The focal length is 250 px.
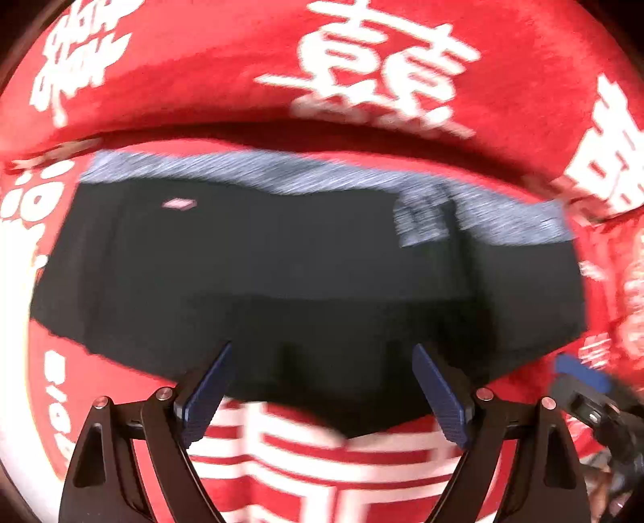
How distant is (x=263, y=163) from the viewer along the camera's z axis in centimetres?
20.9

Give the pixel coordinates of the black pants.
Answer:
(305, 277)

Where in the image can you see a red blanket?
(502, 100)
